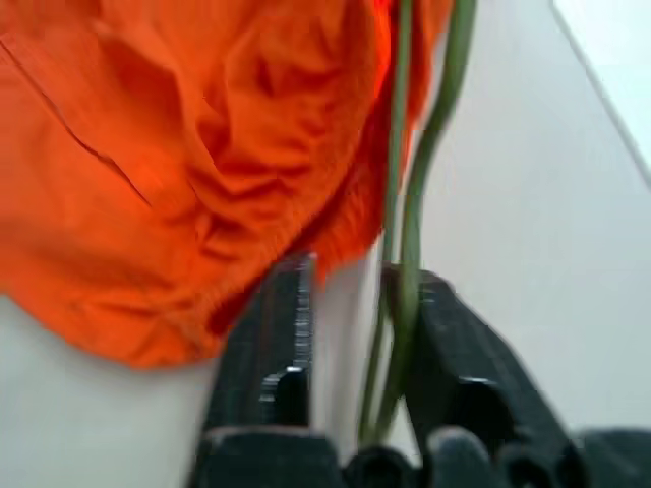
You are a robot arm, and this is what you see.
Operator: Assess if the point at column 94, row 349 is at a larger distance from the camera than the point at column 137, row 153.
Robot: No
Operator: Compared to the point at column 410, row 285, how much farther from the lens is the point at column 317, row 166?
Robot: Approx. 4.5 cm
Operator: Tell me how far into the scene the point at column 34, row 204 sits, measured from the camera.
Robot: Approx. 13.0 cm
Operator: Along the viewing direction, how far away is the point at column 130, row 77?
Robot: Approx. 15.4 cm
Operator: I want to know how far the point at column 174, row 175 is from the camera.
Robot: Approx. 14.5 cm
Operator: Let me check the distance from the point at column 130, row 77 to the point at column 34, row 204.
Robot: Approx. 6.0 cm
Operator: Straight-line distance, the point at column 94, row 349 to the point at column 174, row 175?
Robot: Approx. 6.4 cm
